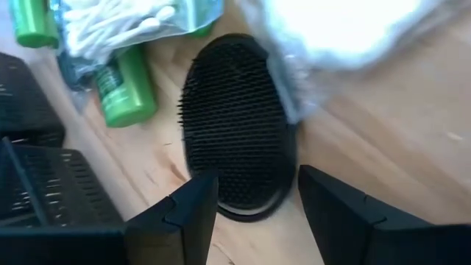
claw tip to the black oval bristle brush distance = 28 mm
